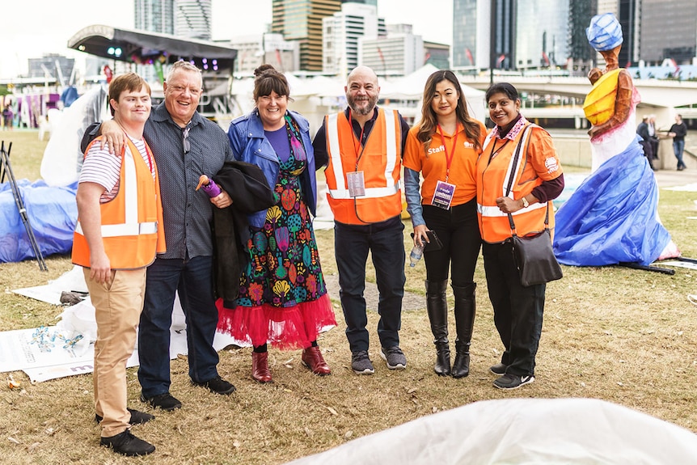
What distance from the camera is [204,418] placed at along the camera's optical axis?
361cm

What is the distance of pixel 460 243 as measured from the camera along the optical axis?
409 cm

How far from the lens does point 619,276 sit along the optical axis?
6781mm

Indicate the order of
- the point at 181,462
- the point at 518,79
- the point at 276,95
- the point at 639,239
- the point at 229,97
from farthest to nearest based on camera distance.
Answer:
the point at 518,79, the point at 229,97, the point at 639,239, the point at 276,95, the point at 181,462

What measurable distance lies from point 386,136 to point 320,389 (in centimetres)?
155

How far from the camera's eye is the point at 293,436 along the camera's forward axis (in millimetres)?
3395

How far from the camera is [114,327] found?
3.13 m

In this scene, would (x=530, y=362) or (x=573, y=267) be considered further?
(x=573, y=267)

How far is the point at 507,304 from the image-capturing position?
417 cm

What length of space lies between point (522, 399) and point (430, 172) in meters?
2.16

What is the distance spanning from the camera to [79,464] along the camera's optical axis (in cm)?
308

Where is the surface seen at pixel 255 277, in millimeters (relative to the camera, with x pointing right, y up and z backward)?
(-550, -267, -4070)

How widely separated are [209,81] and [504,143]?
20.9 m

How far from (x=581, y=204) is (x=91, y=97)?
5.68m

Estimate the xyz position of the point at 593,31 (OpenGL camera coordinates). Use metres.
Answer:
(2.56, 2.09, -7.22)

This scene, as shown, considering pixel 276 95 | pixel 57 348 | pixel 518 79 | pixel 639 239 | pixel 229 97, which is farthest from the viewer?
pixel 518 79

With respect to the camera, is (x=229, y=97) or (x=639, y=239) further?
(x=229, y=97)

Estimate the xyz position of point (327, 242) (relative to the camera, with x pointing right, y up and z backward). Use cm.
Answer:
(-28, -12, -888)

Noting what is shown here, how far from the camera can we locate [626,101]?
7031 millimetres

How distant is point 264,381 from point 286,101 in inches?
65.3

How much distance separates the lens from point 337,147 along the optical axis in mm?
4191

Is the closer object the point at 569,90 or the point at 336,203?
the point at 336,203

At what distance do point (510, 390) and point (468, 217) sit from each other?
102cm
